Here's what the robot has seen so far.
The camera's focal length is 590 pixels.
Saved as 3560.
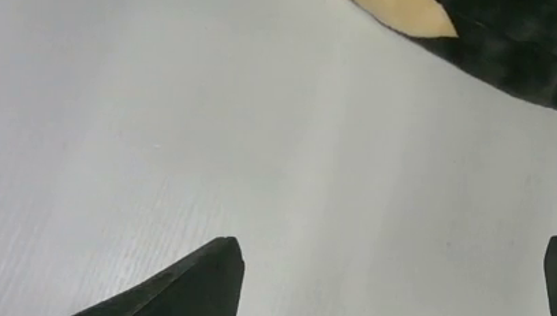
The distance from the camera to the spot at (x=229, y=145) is 38 centimeters.
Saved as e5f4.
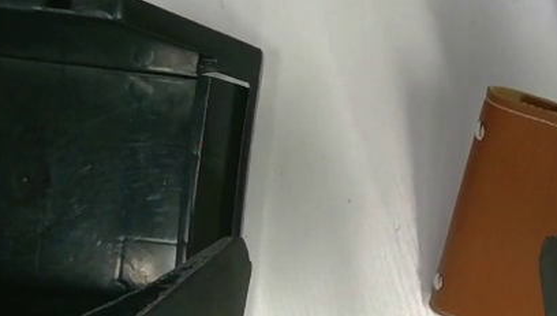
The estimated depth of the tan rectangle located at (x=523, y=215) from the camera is 20 centimeters.
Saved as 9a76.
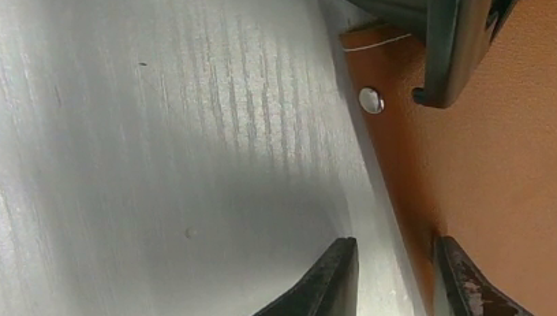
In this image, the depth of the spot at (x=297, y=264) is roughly 15 centimeters.
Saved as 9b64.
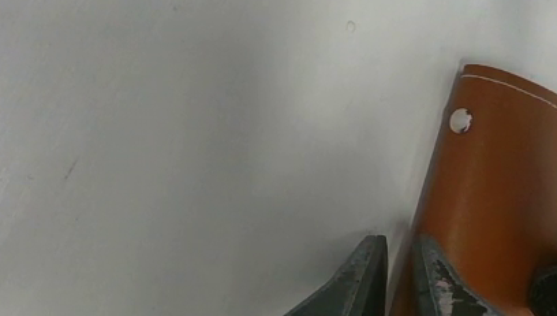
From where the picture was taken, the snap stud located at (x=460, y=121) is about 15 centimeters away.
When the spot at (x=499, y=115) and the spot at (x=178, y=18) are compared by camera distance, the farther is the spot at (x=499, y=115).
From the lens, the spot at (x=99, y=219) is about 12 centimeters away.
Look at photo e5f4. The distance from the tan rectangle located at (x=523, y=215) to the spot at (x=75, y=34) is 17 centimeters.
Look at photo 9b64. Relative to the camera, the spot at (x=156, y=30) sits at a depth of 12 centimeters.
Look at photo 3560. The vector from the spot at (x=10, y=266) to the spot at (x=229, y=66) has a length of 17 centimeters.
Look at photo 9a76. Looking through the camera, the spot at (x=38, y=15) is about 12 centimeters away.
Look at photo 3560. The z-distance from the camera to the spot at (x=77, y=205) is 37 centimeters.
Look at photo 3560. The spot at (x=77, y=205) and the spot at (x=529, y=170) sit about 28 centimeters from each other.
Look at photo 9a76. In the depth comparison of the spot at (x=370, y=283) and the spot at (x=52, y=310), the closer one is the spot at (x=52, y=310).
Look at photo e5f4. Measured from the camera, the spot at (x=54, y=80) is 27 centimeters away.
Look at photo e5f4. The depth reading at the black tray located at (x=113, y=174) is 26 centimeters.
